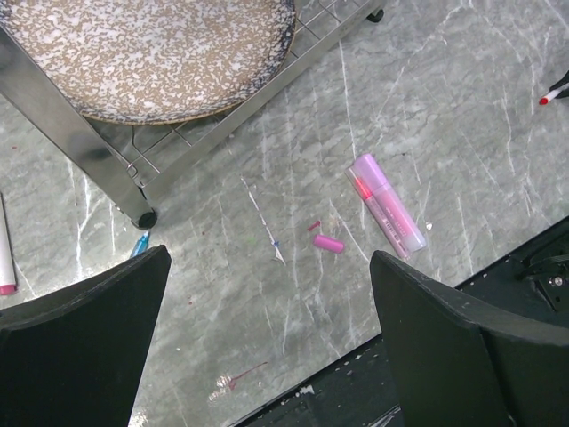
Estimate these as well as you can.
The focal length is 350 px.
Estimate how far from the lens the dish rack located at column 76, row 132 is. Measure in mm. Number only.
178
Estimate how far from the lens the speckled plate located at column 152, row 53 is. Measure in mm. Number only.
325
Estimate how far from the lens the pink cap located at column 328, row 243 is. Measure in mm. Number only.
360
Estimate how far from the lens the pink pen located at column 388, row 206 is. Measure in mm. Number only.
375
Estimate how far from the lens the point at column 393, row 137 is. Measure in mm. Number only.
416
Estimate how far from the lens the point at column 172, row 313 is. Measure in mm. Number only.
321
